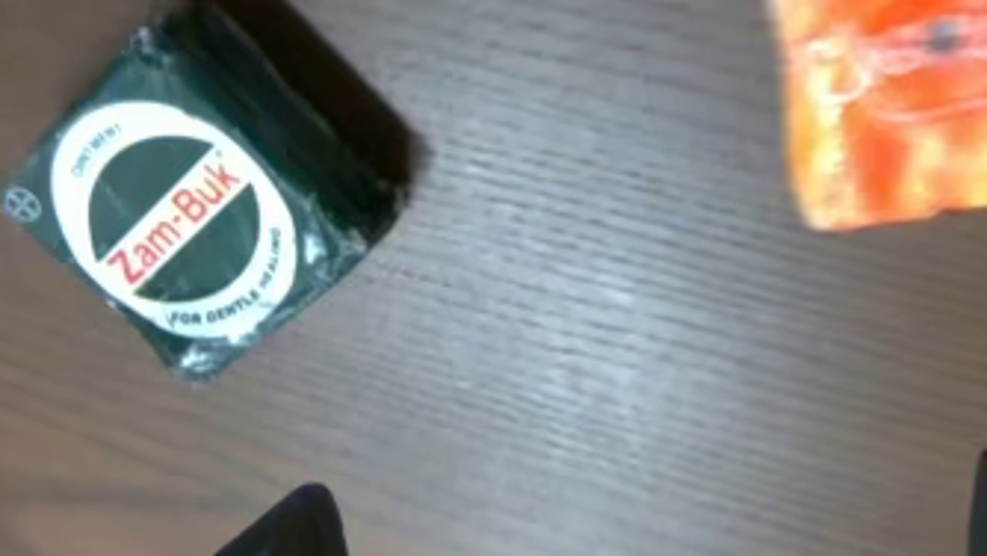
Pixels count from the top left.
Is the round label near (158, 184)'s width under 3 centimetres?
Answer:
no
Tell me the distance from the viewpoint to the round label near (158, 184). Measure in centimeters. No need to be exact.
Answer:
Somewhere near 20 centimetres.
